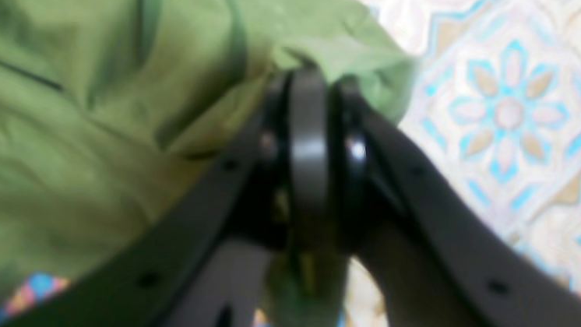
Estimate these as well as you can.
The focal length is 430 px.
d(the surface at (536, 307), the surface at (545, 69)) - 0.205 metres
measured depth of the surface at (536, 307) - 0.053 metres
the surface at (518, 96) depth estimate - 0.218 metres
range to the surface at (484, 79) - 0.218 metres
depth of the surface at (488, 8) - 0.212 metres
